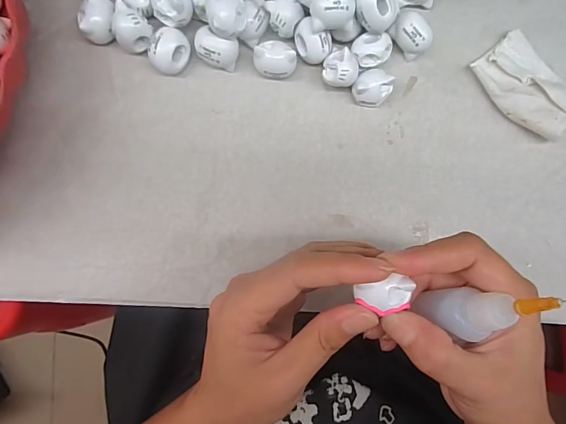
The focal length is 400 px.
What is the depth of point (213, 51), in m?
0.229
